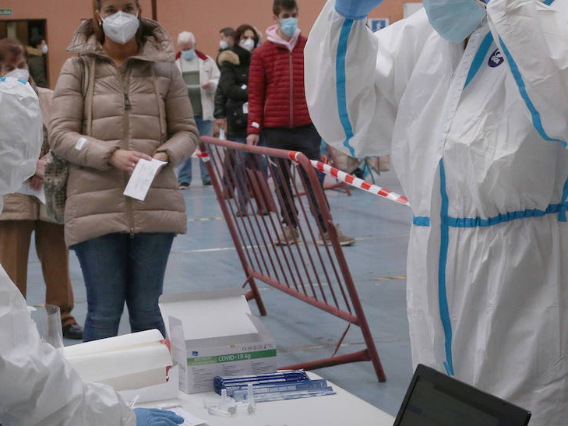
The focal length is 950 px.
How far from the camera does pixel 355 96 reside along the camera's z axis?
2350 millimetres

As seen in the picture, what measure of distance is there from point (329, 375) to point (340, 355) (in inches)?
4.8

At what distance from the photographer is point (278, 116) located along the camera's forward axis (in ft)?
23.0

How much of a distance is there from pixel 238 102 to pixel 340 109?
6671 millimetres

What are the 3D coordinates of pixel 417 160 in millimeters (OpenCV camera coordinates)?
(299, -117, 2162)

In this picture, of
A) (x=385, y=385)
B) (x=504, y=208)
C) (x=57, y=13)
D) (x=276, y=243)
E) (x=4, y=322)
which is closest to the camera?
(x=4, y=322)

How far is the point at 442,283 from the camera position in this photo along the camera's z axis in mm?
2103

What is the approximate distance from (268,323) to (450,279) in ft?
11.1

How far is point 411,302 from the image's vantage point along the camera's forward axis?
2.23 metres

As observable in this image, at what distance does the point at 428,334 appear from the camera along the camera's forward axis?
217 cm

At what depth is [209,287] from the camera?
6.03 meters

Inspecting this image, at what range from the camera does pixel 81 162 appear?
11.3 ft

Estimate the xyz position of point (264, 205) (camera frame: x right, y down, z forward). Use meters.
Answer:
(-0.11, -0.04, 5.16)

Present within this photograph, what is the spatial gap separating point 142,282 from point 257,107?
12.4ft

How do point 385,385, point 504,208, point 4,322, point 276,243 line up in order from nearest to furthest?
1. point 4,322
2. point 504,208
3. point 385,385
4. point 276,243

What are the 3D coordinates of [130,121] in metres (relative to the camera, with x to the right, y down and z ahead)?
(-0.58, -0.34, 3.54)

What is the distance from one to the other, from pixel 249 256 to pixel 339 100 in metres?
3.70

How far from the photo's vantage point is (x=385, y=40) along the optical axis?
2.40 m

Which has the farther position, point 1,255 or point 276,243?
point 276,243

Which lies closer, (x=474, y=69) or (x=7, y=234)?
(x=474, y=69)

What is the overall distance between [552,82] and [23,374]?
1094 mm

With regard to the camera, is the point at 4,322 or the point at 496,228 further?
the point at 496,228

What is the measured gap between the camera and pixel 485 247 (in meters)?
2.03
